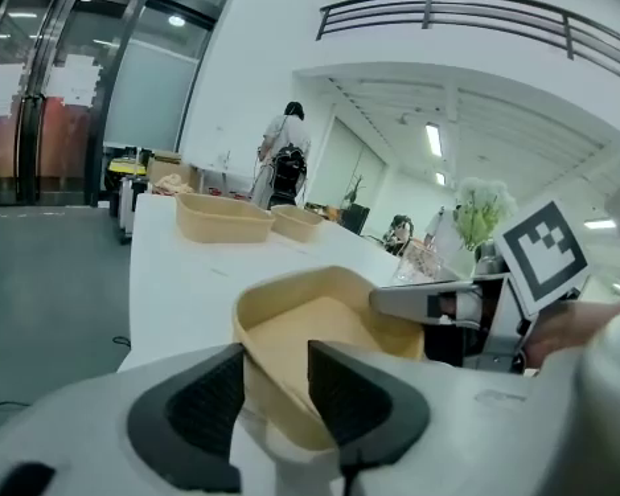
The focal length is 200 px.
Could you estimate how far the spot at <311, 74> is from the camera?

About 2344 mm.

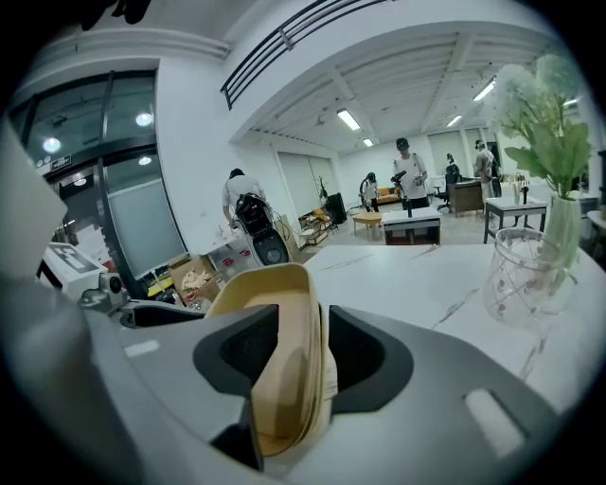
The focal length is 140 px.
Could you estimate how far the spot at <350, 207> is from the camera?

About 5695 mm.

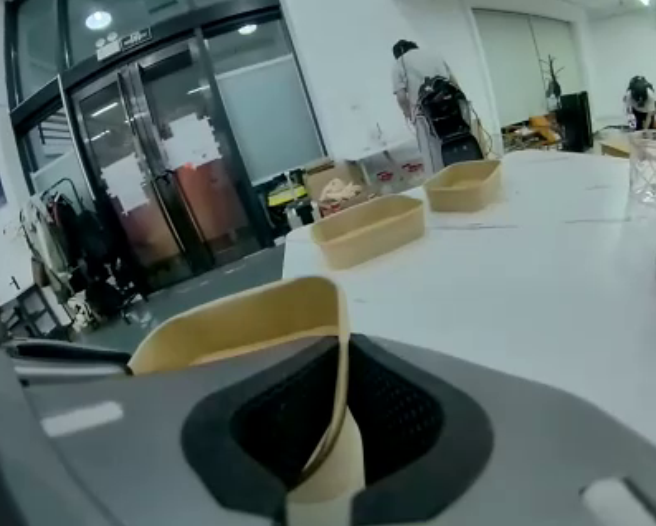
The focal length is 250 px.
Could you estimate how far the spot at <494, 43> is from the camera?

About 2287 mm.

